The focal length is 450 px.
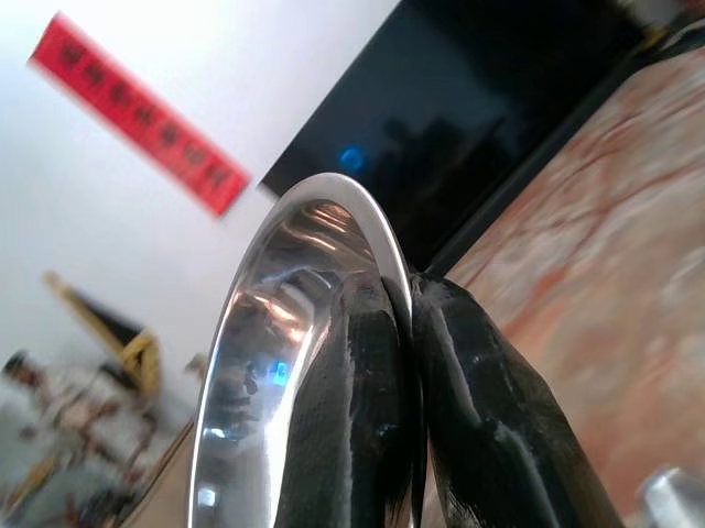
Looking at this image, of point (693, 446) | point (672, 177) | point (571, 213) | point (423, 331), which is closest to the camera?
point (423, 331)

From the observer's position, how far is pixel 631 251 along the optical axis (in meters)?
0.449

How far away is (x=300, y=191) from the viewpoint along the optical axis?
0.159 meters

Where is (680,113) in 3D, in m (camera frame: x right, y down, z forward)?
(0.422, -0.188, 0.567)

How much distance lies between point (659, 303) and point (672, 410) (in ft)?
0.354

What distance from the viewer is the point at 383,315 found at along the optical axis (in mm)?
76

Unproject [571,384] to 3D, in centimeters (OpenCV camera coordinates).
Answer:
(19.3, 11.1, 39.0)

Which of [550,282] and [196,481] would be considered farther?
[550,282]

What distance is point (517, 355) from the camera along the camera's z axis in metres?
0.068

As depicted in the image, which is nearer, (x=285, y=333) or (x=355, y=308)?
(x=355, y=308)

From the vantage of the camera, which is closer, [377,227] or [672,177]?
[377,227]

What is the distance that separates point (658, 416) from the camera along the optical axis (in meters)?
0.297

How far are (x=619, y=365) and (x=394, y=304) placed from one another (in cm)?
34.8

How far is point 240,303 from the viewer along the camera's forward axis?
0.661 feet

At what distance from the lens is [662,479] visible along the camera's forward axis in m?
0.263

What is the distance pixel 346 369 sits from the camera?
2.56 inches

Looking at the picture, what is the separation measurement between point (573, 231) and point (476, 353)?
0.589 meters

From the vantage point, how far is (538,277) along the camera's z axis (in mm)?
581

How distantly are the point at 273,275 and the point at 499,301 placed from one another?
1.643 ft

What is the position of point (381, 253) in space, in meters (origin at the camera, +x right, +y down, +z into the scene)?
(0.007, -0.001, 0.100)

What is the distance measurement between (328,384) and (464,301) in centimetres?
2.9

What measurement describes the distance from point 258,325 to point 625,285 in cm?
37.4

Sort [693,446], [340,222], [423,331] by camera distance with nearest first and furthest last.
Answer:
1. [423,331]
2. [340,222]
3. [693,446]
